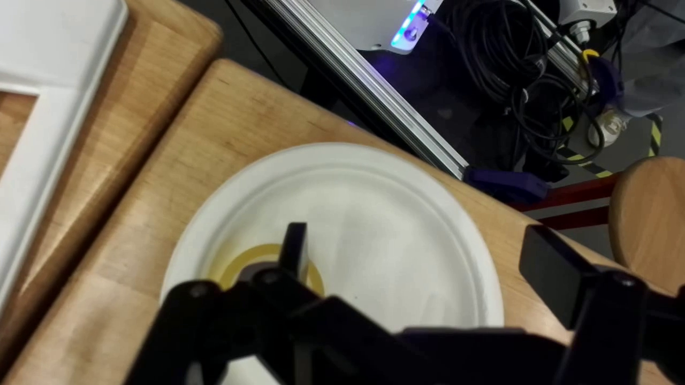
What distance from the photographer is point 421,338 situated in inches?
3.44

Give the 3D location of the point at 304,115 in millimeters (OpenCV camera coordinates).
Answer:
(-21, -43, 216)

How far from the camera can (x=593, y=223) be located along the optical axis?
1.051m

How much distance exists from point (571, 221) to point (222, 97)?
44.75 inches

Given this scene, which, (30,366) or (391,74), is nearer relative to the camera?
(30,366)

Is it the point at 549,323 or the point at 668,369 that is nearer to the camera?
the point at 668,369

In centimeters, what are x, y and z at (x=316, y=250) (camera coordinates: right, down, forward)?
(-1.3, 2.8, 18.9)

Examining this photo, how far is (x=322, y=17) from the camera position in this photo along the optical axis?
448 millimetres

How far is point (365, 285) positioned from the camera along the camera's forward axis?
7.53 inches

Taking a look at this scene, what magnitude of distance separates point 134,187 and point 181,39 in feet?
0.271

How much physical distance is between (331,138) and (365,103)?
254 mm

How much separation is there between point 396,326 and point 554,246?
0.085 metres

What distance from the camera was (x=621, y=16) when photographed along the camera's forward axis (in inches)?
24.49

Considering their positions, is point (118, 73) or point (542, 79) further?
point (542, 79)

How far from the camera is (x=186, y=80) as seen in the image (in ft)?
0.670

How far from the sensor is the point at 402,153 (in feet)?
0.748

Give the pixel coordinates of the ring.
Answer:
[264, 249]

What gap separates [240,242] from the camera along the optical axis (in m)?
0.178

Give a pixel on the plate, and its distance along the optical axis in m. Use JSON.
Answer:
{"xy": [374, 214], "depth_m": 0.196}
